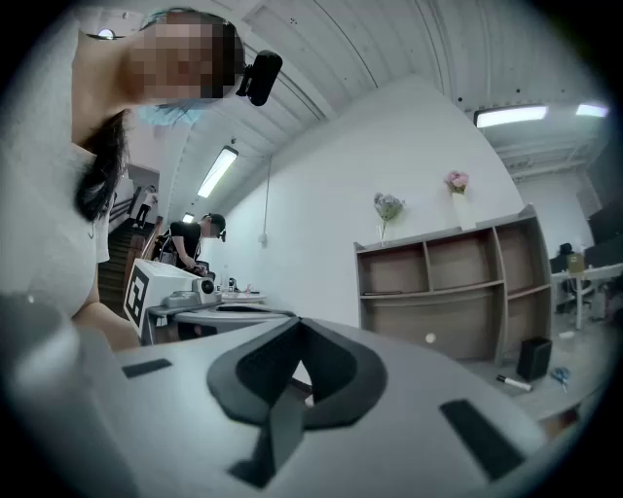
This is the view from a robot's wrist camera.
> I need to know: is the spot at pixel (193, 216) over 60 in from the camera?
Yes.
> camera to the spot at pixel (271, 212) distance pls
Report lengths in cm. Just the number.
151.0
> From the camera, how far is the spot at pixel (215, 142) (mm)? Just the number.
1480
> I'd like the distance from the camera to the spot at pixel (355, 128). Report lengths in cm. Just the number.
100.5
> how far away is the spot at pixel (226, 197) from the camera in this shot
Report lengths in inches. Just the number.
101.4
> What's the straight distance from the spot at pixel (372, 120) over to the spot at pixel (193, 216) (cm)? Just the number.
353.7
